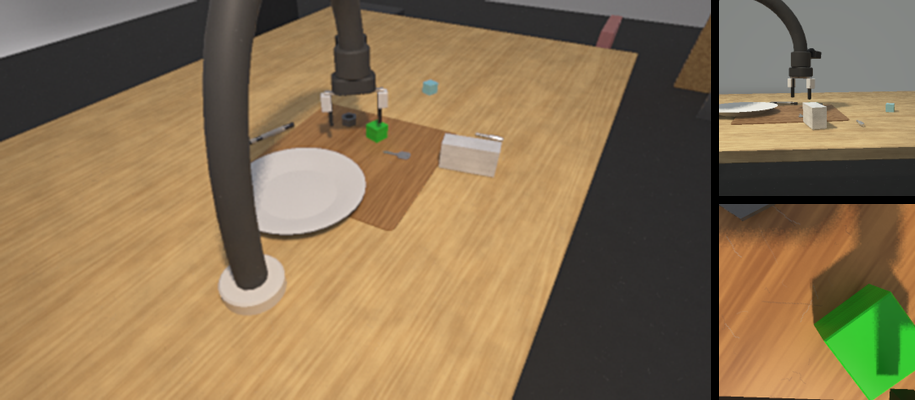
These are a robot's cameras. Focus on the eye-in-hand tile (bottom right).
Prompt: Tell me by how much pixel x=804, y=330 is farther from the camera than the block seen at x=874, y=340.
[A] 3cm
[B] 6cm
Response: A

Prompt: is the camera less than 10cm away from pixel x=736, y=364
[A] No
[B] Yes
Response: A

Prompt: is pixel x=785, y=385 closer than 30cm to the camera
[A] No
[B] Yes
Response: B

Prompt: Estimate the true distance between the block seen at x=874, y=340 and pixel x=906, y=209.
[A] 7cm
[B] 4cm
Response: A

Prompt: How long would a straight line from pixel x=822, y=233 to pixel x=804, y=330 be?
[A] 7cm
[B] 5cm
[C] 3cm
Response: B

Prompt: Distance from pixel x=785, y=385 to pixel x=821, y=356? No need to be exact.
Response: 2cm.

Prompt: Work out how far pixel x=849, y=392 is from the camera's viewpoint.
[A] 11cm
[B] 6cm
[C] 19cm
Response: C

